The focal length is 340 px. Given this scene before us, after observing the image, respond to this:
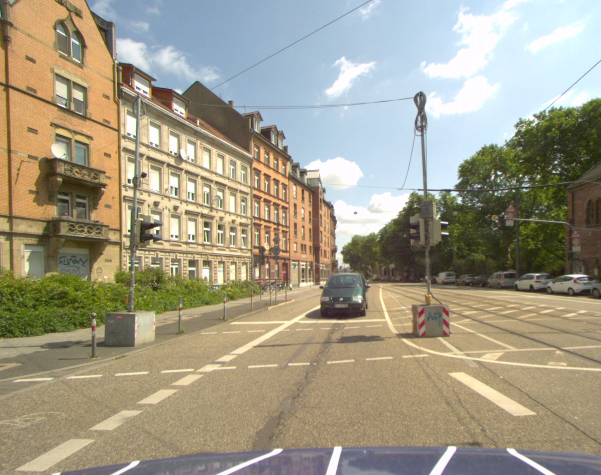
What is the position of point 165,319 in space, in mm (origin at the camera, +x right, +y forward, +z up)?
(-5156, 13576, -3256)

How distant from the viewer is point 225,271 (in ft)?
113

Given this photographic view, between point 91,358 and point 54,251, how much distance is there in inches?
647

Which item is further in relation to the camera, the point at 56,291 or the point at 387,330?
the point at 56,291

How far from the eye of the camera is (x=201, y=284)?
2020 cm

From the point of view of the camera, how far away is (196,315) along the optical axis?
14615 mm

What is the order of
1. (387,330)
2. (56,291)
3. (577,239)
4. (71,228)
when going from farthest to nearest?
(577,239)
(71,228)
(56,291)
(387,330)

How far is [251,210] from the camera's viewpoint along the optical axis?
38.9 m

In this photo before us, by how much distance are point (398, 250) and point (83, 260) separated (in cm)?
6193

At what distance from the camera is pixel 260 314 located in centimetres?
1525

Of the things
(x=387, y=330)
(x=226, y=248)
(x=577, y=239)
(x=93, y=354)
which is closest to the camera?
(x=93, y=354)

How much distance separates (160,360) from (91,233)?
59.4 feet

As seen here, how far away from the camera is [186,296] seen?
59.0ft

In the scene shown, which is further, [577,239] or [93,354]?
[577,239]

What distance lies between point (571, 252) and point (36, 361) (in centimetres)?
3146

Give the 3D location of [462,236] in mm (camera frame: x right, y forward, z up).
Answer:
(26390, 52161, 257)

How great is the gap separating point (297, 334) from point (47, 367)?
18.3 ft

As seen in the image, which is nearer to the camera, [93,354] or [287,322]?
[93,354]

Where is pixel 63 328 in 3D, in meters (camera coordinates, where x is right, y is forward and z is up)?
(-6.71, 10.28, -2.65)

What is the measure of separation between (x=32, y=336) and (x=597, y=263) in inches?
1468

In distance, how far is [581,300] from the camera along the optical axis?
1674 centimetres

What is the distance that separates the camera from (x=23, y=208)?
20310 millimetres

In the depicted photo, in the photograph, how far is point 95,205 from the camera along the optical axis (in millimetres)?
23566
